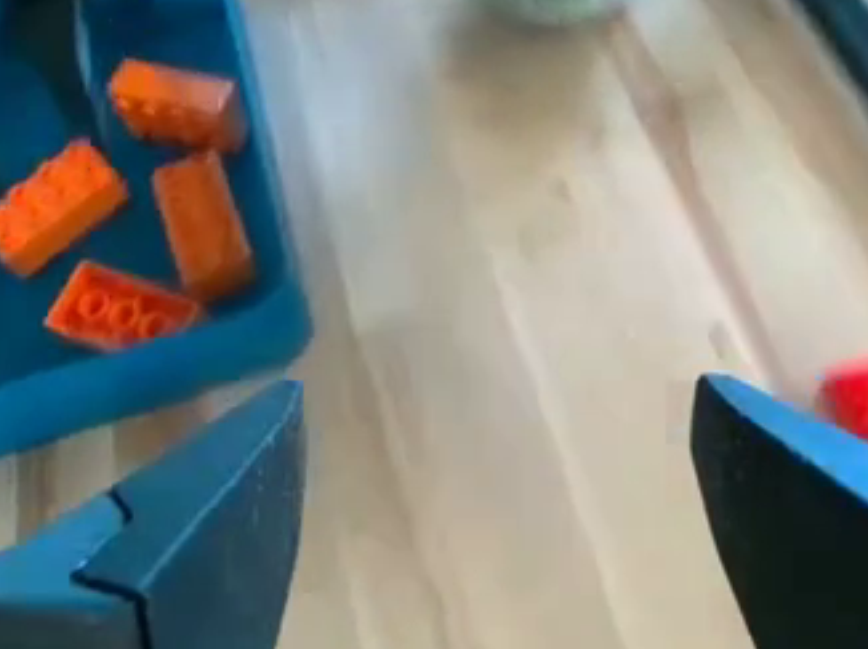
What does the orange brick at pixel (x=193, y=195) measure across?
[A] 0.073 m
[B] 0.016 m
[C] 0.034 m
[C] 0.034 m
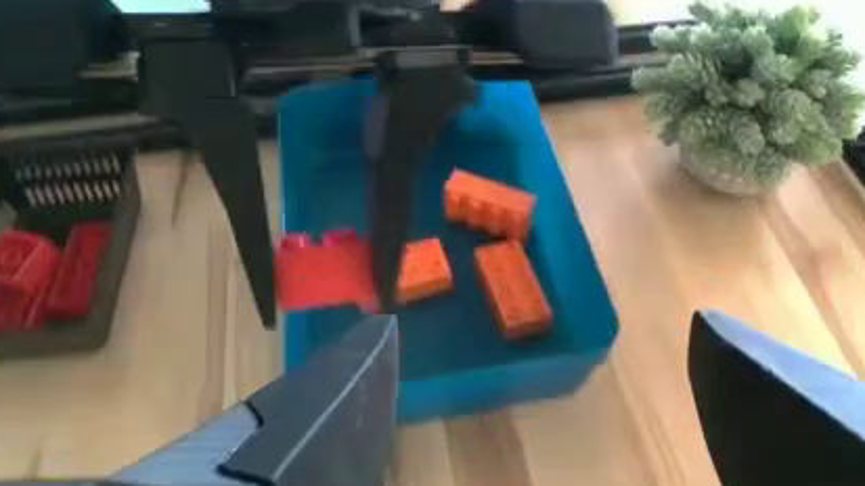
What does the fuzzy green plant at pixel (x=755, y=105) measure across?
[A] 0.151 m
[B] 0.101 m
[A] 0.151 m
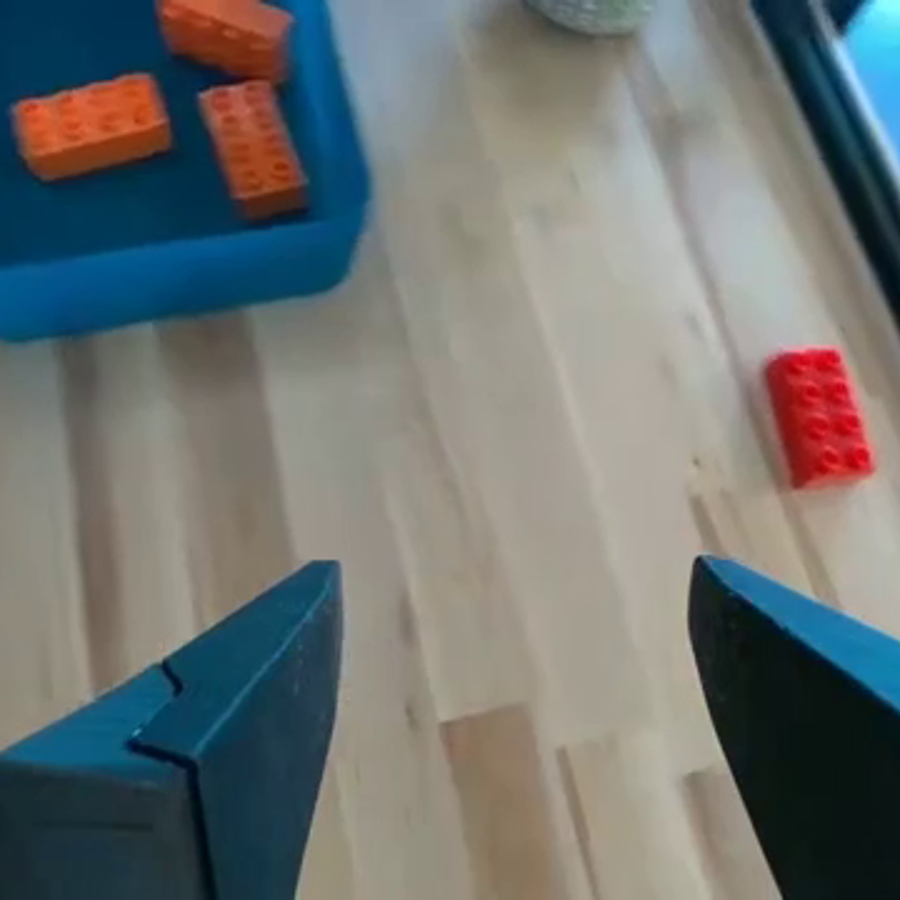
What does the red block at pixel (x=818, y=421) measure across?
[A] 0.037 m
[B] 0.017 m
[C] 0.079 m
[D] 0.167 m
[A] 0.037 m
